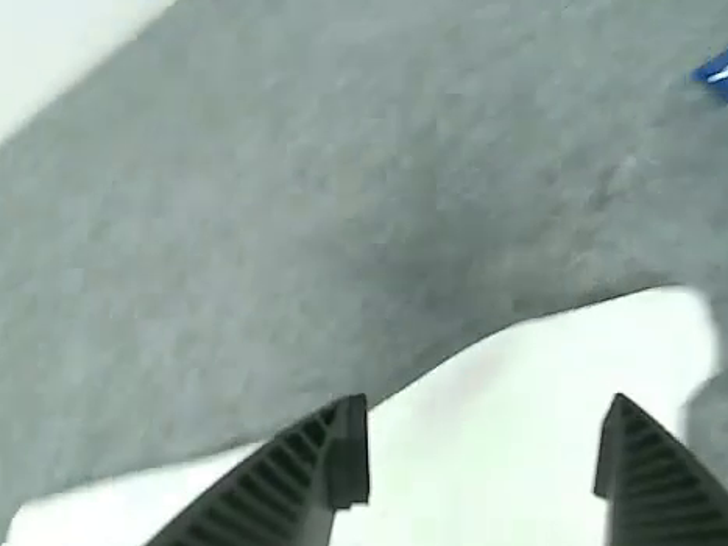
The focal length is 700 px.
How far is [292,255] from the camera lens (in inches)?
13.36

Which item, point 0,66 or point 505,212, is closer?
point 505,212

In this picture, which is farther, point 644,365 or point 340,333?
point 340,333

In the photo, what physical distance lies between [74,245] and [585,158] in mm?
257

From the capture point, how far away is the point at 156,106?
0.394m

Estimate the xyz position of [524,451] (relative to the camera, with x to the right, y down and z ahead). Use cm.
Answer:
(6.5, 7.3, 28.1)

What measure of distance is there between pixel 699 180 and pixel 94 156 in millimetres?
305

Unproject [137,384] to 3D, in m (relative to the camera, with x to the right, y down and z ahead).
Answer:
(-0.104, 0.051, 0.331)

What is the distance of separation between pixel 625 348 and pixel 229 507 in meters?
0.228

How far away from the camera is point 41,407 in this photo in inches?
13.26

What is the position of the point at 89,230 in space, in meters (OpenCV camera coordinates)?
(-0.139, -0.022, 0.371)

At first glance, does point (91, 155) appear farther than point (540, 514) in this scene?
Yes

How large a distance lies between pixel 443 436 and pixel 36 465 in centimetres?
18.5

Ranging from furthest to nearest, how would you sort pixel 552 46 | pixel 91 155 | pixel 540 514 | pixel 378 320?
pixel 91 155 > pixel 552 46 > pixel 378 320 > pixel 540 514

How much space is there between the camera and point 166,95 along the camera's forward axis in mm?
396

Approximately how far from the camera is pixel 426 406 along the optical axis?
0.296m

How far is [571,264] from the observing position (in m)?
0.308

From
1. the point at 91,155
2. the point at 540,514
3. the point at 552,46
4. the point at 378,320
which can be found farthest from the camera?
the point at 91,155

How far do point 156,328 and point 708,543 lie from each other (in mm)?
292

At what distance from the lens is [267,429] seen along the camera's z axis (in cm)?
31.0

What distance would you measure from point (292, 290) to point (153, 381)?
7.5 cm

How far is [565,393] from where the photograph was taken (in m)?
0.287

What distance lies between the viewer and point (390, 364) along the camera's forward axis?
0.308 m
